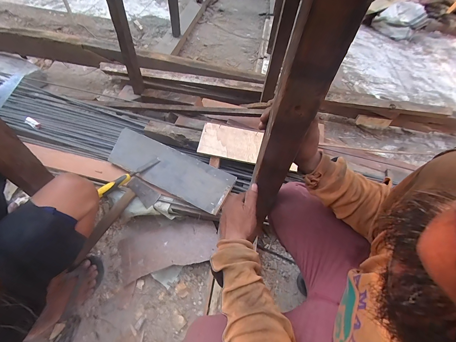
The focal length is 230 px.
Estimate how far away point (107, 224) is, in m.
0.743
